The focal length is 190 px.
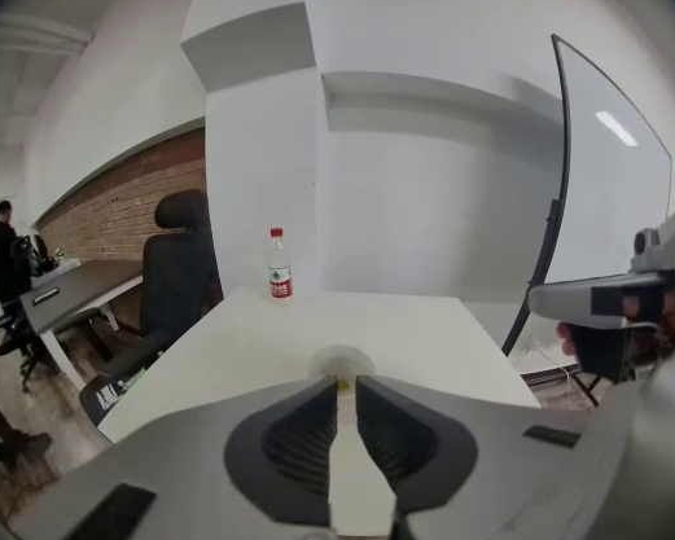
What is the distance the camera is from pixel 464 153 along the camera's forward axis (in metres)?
0.59

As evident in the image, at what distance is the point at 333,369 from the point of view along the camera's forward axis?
0.26m

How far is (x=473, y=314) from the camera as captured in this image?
2.640 ft

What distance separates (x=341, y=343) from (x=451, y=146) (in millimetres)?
750

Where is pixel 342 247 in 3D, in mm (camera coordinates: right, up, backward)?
(20, 85, -745)

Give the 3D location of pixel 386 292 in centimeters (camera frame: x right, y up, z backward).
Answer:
(20.5, -9.0, -79.3)

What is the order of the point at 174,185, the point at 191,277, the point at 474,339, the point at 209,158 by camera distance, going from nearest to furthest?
the point at 474,339 → the point at 209,158 → the point at 191,277 → the point at 174,185

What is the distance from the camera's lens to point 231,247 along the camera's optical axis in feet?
1.98

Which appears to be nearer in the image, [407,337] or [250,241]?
[407,337]

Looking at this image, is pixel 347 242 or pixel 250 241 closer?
pixel 250 241

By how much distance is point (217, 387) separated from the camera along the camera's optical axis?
271mm

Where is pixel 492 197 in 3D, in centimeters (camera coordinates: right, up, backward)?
(60.4, 29.1, -63.2)

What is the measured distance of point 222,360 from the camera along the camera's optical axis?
0.33 metres

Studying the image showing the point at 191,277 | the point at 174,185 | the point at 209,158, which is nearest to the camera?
the point at 209,158

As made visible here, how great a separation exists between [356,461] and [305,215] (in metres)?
0.56

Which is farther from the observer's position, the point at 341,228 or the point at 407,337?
the point at 341,228

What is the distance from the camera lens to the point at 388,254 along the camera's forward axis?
29.22 inches

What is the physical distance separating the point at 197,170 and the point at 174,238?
33.4 cm

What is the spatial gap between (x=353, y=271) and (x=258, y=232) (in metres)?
0.39

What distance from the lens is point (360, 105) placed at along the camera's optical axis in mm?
570

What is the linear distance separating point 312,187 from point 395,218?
1.088ft

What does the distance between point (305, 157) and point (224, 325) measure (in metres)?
0.49

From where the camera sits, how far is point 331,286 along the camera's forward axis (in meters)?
0.80
